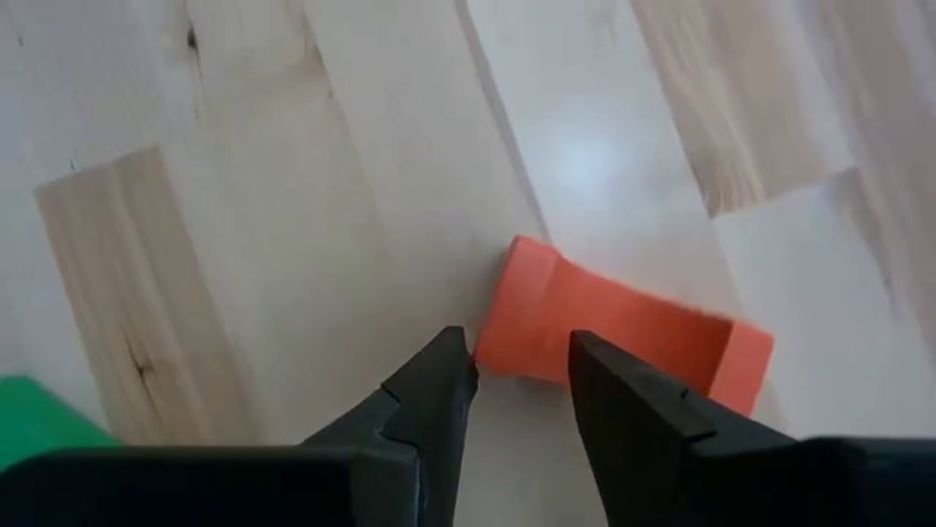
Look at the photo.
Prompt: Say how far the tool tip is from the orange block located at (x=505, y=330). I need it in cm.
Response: 0.6 centimeters

